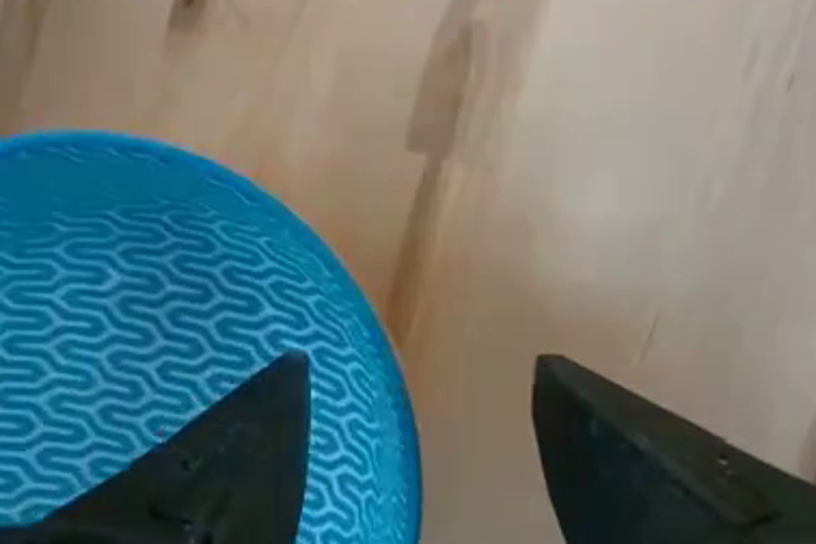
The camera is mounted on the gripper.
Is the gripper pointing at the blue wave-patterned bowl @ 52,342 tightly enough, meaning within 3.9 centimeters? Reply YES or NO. NO
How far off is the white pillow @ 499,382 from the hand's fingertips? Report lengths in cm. no white pillow visible
